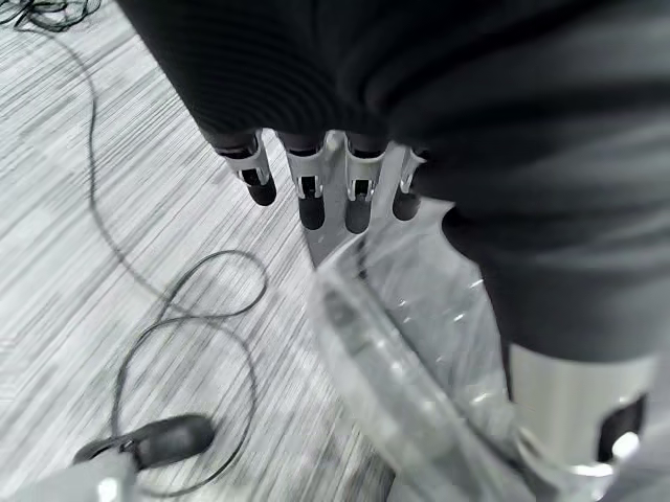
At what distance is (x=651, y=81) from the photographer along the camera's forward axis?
0.04m

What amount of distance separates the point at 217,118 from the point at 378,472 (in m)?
0.61

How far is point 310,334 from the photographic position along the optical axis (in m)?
0.60

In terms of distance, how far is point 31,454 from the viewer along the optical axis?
0.42m

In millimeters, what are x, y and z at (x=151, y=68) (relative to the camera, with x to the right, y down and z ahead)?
(-393, -412, 667)

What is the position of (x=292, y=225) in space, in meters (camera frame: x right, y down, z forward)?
(-0.103, -0.091, 0.661)

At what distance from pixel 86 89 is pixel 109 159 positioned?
157mm

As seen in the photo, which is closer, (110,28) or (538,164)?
(538,164)

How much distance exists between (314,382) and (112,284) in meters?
0.36

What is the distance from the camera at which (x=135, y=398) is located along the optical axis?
0.48m

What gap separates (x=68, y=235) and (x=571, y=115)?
669mm

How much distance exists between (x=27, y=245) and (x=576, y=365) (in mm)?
688

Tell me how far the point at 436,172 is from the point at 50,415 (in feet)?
1.99

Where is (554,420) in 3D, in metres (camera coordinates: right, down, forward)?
(0.046, 0.033, 0.071)

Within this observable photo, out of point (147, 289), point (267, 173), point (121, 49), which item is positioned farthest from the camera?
point (121, 49)

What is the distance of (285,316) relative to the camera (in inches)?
23.30

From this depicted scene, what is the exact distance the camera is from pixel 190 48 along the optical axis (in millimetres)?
65

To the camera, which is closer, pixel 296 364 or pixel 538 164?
pixel 538 164

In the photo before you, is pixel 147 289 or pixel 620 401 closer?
pixel 620 401

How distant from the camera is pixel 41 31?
60.8 cm

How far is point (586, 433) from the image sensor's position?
0.07 meters

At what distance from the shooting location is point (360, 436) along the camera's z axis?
0.56m

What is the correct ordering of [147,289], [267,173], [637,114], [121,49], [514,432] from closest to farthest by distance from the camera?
[637,114]
[514,432]
[267,173]
[147,289]
[121,49]
